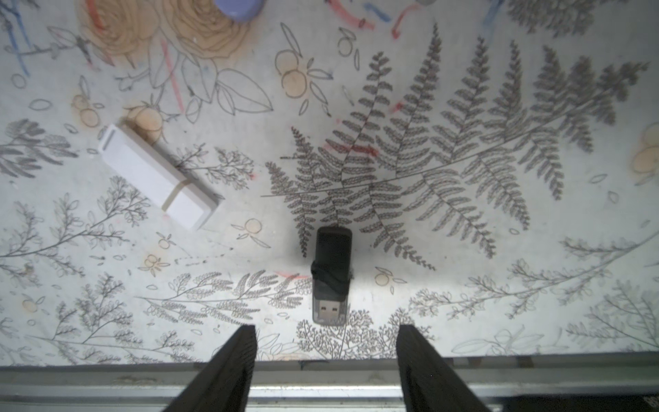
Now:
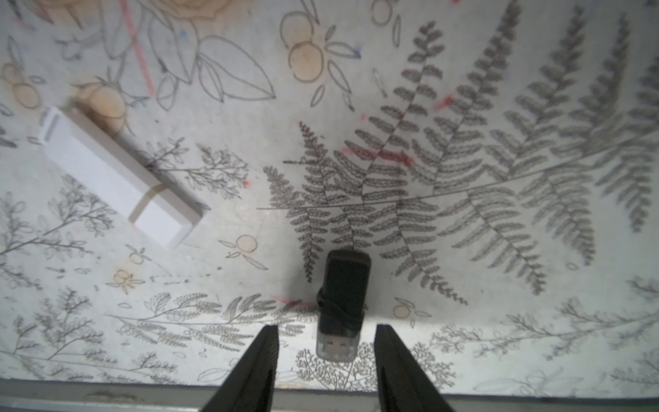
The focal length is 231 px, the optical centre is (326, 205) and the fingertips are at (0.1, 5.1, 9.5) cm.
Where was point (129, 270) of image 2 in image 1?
[158, 254]
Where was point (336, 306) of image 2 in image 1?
[327, 274]
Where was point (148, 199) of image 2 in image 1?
[177, 191]
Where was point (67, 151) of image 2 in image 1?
[119, 156]
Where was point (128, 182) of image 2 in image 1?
[164, 177]
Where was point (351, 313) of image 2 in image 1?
[340, 280]
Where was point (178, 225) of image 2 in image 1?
[200, 210]
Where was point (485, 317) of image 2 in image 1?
[451, 280]
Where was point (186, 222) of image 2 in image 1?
[207, 208]
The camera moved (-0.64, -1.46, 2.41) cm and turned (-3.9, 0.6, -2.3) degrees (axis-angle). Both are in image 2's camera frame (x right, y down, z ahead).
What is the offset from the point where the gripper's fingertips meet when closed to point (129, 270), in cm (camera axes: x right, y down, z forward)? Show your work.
Match in image 1: (158, 254)
Lens distortion: small
With the camera's turn undone = (158, 254) rotated by (3.9, -0.6, 2.3) degrees = (155, 231)
Disparity in y = 231 - 270 = -39 px
Pixels from centre = 231 - 205 = 26 px
Depth = (focal length * move down - pixels from centre * move ahead) / disparity = (231 * (-1.46) - 26 * 2.41) / (-39) = (-337.26 - 62.66) / (-39) = -399.92 / (-39) = 10.3 cm
Right of the camera ~ -8.8 cm
Down from the camera ~ 2.7 cm
From the fingertips = (right, down, depth) - fingertips = (-8.8, 2.7, 10.3) - (0.1, 5.1, 9.5) = (-8.9, -2.4, 0.8) cm
Between the fingers? no
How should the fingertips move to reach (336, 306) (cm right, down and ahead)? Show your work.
Match in image 1: (327, 274)
Lens distortion: small
With the camera's turn undone = (327, 274) rotated by (3.9, -0.6, 2.3) degrees = (322, 257)
Disparity in y = 257 - 306 = -49 px
Pixels from centre = 257 - 205 = 52 px
Depth = (focal length * move down - pixels from centre * move ahead) / disparity = (231 * (-1.46) - 52 * 2.41) / (-49) = (-337.26 - 125.32) / (-49) = -462.58 / (-49) = 9.4 cm
Right of the camera ~ 0.4 cm
Down from the camera ~ 3.8 cm
From the fingertips = (right, down, depth) - fingertips = (0.4, 3.8, 9.4) - (0.1, 5.1, 9.5) = (0.3, -1.3, -0.1) cm
Between the fingers? maybe
